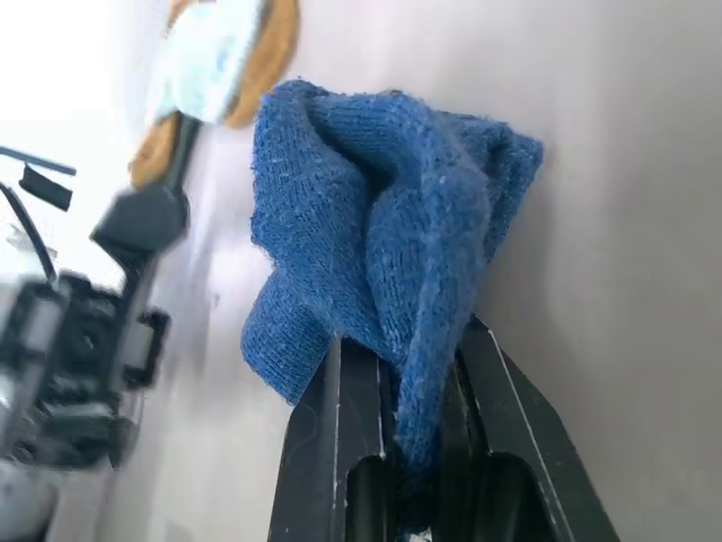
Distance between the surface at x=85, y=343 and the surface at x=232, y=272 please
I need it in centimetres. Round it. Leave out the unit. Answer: 7
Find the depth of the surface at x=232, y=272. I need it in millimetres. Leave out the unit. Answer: 211
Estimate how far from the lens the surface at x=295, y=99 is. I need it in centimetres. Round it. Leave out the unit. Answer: 9
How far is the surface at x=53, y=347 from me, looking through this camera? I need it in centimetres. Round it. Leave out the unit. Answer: 18
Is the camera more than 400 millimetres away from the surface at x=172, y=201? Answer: no
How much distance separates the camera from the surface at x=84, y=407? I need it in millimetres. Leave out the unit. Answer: 179
